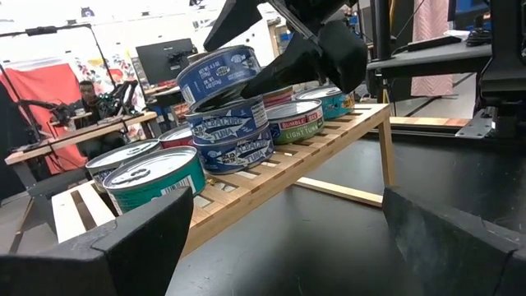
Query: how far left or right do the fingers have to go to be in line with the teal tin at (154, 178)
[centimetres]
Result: 9.8 centimetres to the left or so.
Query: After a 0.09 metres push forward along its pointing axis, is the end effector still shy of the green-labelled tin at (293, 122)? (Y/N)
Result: Y
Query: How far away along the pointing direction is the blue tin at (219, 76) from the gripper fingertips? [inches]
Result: 6.0 inches in the pointing direction.
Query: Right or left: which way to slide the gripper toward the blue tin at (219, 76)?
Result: From what I can see, left.
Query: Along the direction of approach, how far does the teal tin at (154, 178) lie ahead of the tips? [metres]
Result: Approx. 0.094 metres.
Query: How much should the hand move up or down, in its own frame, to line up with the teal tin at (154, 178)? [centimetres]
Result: In the gripper frame, the vertical correction needed to align with the teal tin at (154, 178) is 3.8 centimetres down.
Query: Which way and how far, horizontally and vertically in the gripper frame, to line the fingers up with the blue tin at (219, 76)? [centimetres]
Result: Move 5.2 centimetres to the left and 3.7 centimetres up.
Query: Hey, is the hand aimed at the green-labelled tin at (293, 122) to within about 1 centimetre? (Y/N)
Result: N
